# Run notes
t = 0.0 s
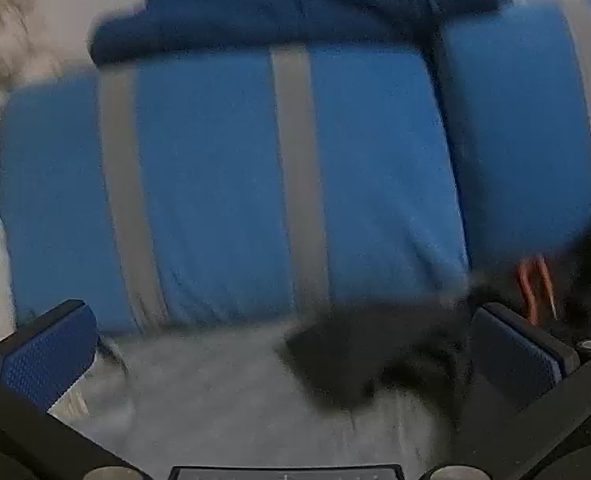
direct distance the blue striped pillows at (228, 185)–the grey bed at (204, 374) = 210 mm
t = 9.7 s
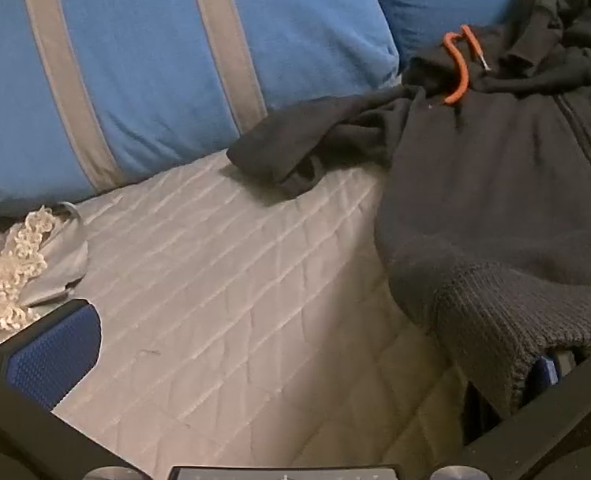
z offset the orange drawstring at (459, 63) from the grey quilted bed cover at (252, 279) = 82 mm
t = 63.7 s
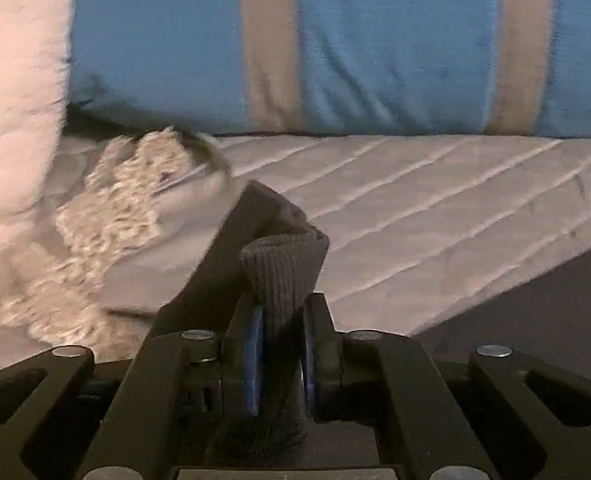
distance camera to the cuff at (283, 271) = 129 mm
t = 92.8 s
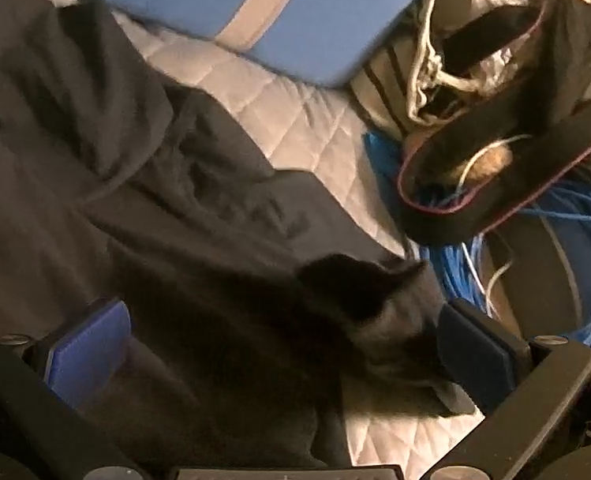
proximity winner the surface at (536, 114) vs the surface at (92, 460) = the surface at (92, 460)
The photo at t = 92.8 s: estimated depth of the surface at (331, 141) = 557 mm
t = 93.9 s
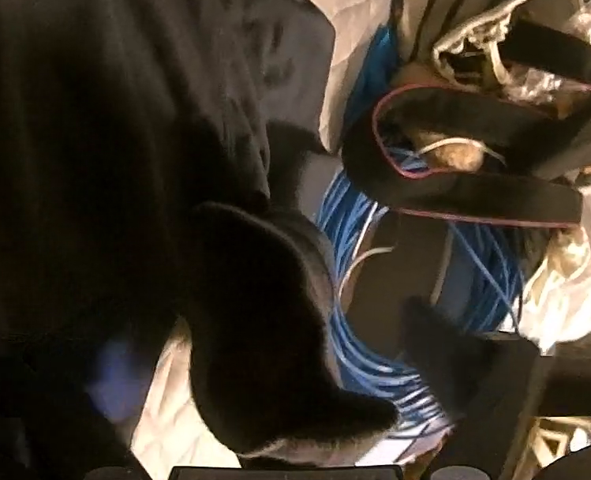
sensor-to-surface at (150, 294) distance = 214 mm
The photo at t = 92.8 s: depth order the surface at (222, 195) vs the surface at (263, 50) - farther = the surface at (263, 50)
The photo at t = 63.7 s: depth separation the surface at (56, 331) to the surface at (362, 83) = 124 mm
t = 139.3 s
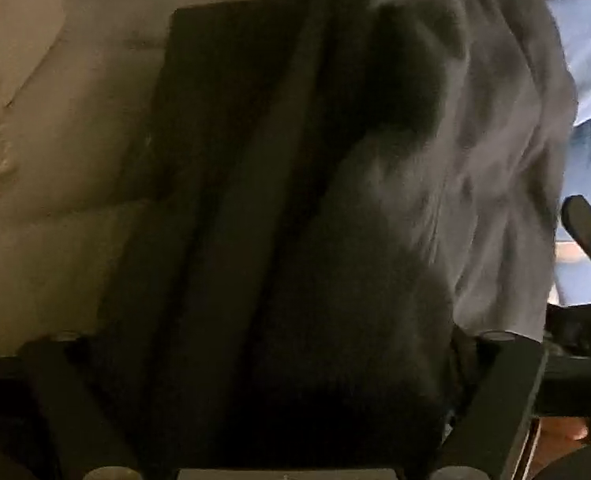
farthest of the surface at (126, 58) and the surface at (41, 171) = the surface at (126, 58)
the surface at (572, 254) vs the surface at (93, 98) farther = the surface at (572, 254)
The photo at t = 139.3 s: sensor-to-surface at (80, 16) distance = 123 mm
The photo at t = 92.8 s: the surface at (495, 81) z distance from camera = 586 mm
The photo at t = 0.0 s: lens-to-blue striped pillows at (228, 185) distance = 640 mm
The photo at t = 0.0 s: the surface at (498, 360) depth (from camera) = 122 mm
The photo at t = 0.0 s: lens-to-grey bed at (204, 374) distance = 623 mm
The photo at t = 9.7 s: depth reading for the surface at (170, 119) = 637 mm
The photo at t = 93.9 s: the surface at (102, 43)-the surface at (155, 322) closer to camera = the surface at (102, 43)
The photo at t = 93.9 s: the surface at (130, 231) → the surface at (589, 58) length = 473 mm
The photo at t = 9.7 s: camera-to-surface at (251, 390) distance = 339 mm
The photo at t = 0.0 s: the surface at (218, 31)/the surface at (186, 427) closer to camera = the surface at (186, 427)
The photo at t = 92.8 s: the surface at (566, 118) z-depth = 592 mm
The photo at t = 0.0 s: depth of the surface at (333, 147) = 635 mm
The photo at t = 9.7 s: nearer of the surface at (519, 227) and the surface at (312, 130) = the surface at (519, 227)
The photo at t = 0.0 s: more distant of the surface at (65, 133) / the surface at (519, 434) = the surface at (65, 133)
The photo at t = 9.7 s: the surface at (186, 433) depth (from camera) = 327 mm
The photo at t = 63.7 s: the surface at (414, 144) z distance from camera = 437 mm
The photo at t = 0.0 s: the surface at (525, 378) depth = 109 mm
